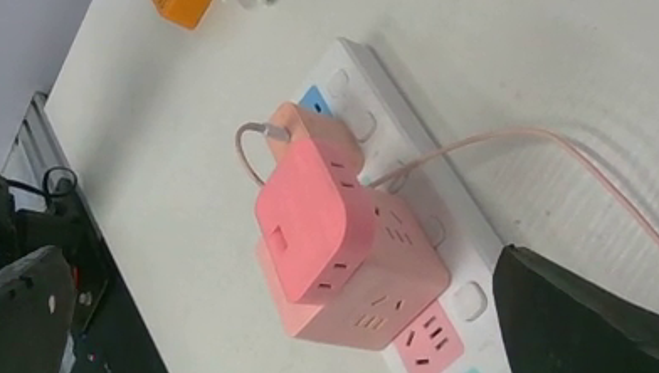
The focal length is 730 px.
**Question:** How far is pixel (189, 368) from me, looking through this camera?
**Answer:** Approximately 53.4 centimetres.

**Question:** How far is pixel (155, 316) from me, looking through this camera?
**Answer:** Approximately 58.4 centimetres.

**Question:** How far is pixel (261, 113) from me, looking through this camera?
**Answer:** Approximately 53.9 centimetres.

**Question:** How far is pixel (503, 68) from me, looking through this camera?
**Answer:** Approximately 38.6 centimetres.

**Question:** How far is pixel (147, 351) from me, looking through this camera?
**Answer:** Approximately 58.0 centimetres.

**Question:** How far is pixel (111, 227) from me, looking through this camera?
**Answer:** Approximately 67.8 centimetres.

